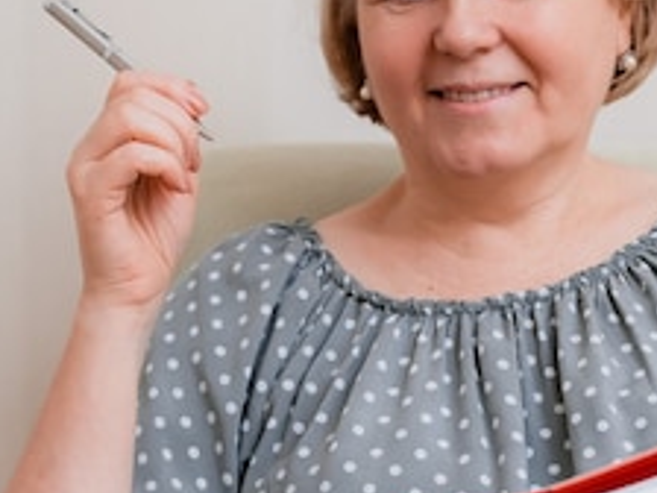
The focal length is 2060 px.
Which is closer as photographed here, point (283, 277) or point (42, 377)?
point (283, 277)

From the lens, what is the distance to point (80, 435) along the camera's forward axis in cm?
137

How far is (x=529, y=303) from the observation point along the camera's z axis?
146 cm

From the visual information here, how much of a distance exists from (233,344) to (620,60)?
371 mm

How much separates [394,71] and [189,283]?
231mm

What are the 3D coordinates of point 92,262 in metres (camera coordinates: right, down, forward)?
(-0.16, 0.01, 1.40)

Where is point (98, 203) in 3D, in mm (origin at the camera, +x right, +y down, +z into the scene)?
(-155, -29, 1389)

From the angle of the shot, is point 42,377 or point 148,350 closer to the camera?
point 148,350

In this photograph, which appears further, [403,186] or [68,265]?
[68,265]

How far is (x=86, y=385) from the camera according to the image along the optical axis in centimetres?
138

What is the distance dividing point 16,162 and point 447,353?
0.61 metres

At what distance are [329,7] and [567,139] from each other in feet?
0.79

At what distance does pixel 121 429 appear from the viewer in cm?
138

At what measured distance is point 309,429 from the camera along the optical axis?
1.45 meters

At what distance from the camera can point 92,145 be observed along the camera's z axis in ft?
4.60

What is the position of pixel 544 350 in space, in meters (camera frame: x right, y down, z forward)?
(0.15, 0.07, 1.44)

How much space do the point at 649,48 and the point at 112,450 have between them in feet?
1.70

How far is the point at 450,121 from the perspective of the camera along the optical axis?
4.75 ft

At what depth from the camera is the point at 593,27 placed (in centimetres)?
147

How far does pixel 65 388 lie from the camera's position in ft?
4.56

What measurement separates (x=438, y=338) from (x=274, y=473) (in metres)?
0.15
